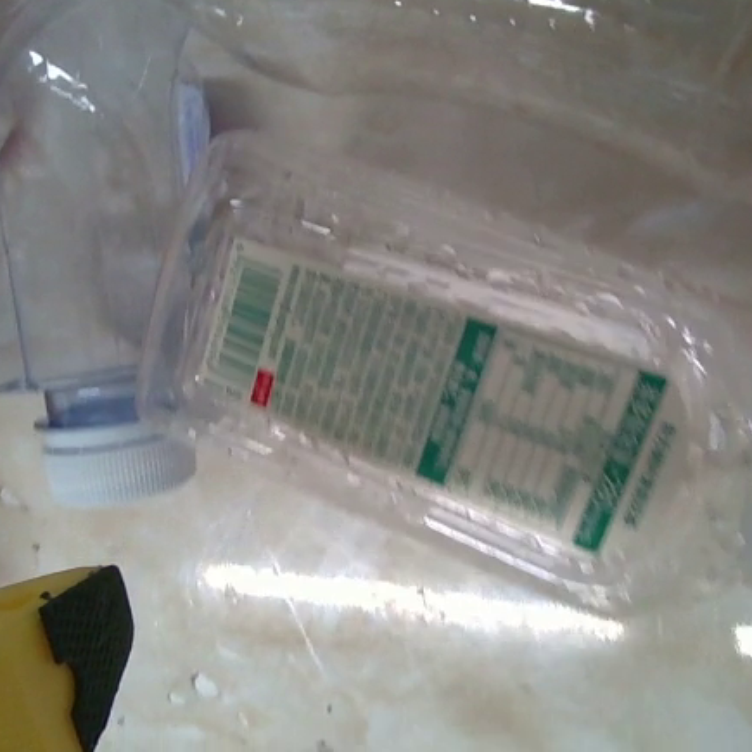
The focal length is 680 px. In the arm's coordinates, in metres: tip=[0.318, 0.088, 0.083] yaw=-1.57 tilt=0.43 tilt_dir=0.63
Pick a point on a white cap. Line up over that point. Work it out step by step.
White cap: at (127, 462)
Going straight down, the gripper lands at: (480, 557)
Gap right in the image ~ -0.080 m
Gap up in the image ~ 0.005 m
Image right, in the arm's axes = (cos(yaw), sin(yaw)) = (cos(-1.57), sin(-1.57)) = (0.001, -1.000)
Image up, in the arm's axes = (-sin(yaw), cos(yaw)) = (1.000, 0.001)
Move = gap right * image right + gap up * image up = -0.080 * (0.001, -1.000) + 0.005 * (1.000, 0.001) = (0.005, 0.080) m
New position = tip + move = (0.318, 0.088) + (0.005, 0.080) = (0.323, 0.168) m
Length of the move = sqrt(0.005**2 + 0.080**2) = 0.080 m
Lined up to begin with (within 0.02 m)? 0.080 >= 0.02, so no
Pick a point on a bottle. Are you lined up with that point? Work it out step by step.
Bottle: at (45, 128)
Going straight down, the gripper lands at: (480, 557)
Gap right in the image ~ -0.115 m
Gap up in the image ~ 0.080 m
Image right, in the arm's axes = (cos(yaw), sin(yaw)) = (cos(-1.57), sin(-1.57)) = (0.001, -1.000)
Image up, in the arm's axes = (-sin(yaw), cos(yaw)) = (1.000, 0.001)
Move = gap right * image right + gap up * image up = -0.115 * (0.001, -1.000) + 0.080 * (1.000, 0.001) = (0.080, 0.115) m
New position = tip + move = (0.318, 0.088) + (0.080, 0.115) = (0.398, 0.203) m
Length of the move = sqrt(0.080**2 + 0.115**2) = 0.140 m
Lined up (within 0.02 m)? 0.140 >= 0.02, so no
